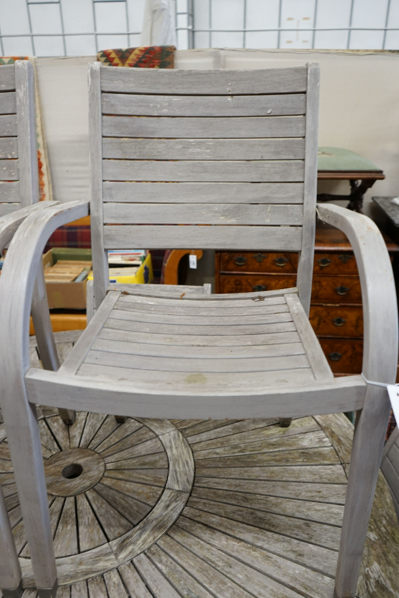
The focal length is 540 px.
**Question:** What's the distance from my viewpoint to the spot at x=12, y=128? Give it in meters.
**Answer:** Roughly 1.22 metres

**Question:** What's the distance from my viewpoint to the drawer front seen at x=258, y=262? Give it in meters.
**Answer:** Roughly 1.86 metres

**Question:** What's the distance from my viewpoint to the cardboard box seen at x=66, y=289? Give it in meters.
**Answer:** Roughly 2.01 metres

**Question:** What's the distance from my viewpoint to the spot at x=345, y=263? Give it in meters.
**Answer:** Roughly 1.80 metres

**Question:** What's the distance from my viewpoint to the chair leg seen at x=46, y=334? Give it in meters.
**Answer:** Roughly 1.25 metres

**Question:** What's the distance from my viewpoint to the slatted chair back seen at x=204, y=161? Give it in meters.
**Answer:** Roughly 1.20 metres

